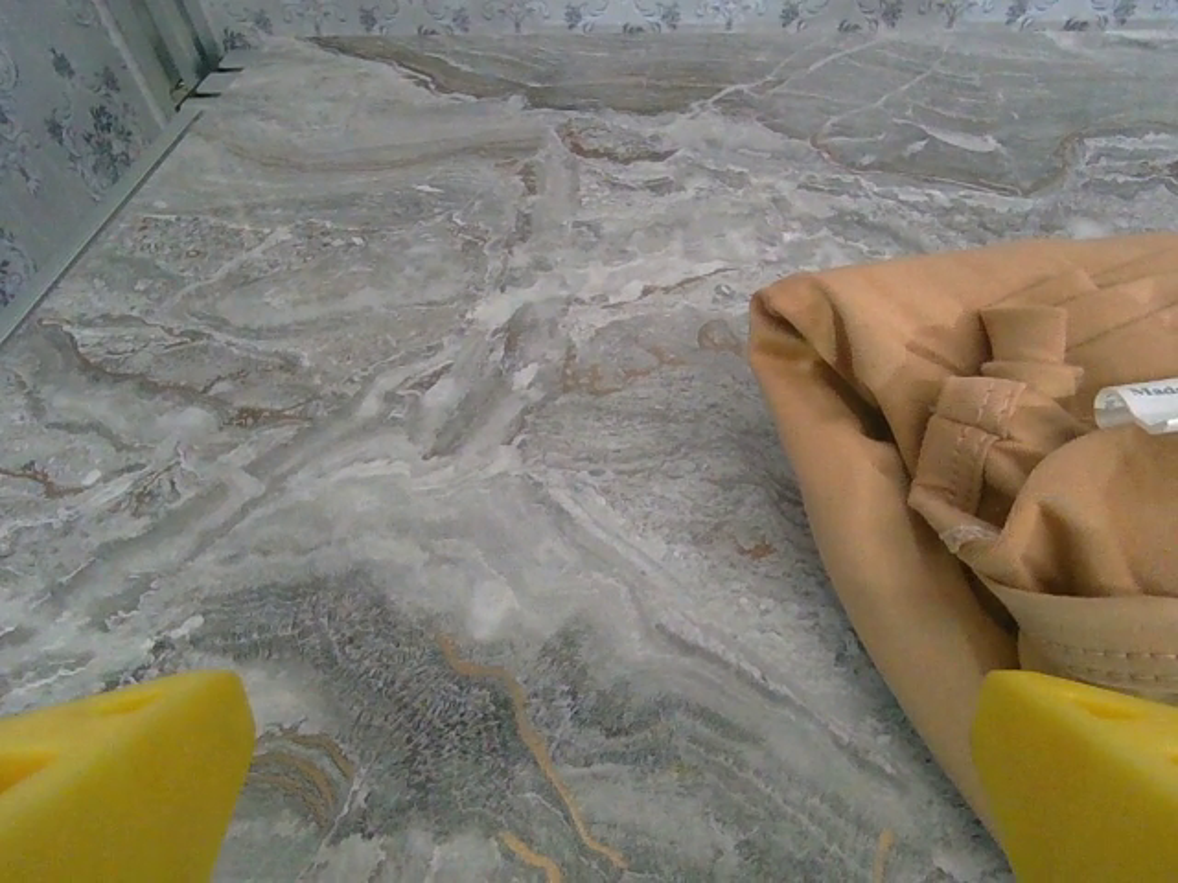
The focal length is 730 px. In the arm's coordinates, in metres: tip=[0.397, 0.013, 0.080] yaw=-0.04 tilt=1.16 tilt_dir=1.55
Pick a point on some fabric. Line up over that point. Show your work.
Fabric: at (996, 532)
Going straight down, the gripper lands at: (619, 831)
Error right in the picture ≈ 0.065 m
Error up in the picture ≈ 0.034 m
Picture right, in the arm's axes = (cos(yaw), sin(yaw)) = (cos(-0.04), sin(-0.04)) = (0.999, -0.040)
Picture up, in the arm's axes = (-sin(yaw), cos(yaw)) = (0.040, 0.999)
Move = error right × picture right + error up × picture up = 0.065 × (0.999, -0.040) + 0.034 × (0.040, 0.999) = (0.066, 0.031) m
Goal = tip + move = (0.397, 0.013) + (0.066, 0.031) = (0.463, 0.044) m
Length of the move = √(0.066² + 0.031²) = 0.073 m
Lined up already (within 0.02 m)? 0.073 ≥ 0.02, so no
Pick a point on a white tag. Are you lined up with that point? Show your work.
White tag: at (1147, 405)
Going straight down, the gripper lands at: (619, 831)
Error right in the picture ≈ 0.092 m
Error up in the picture ≈ 0.051 m
Picture right, in the arm's axes = (cos(yaw), sin(yaw)) = (cos(-0.04), sin(-0.04)) = (0.999, -0.040)
Picture up, in the arm's axes = (-sin(yaw), cos(yaw)) = (0.040, 0.999)
Move = error right × picture right + error up × picture up = 0.092 × (0.999, -0.040) + 0.051 × (0.040, 0.999) = (0.094, 0.047) m
Goal = tip + move = (0.397, 0.013) + (0.094, 0.047) = (0.491, 0.060) m
Length of the move = √(0.094² + 0.047²) = 0.105 m
Lined up (within 0.02 m)? 0.105 ≥ 0.02, so no
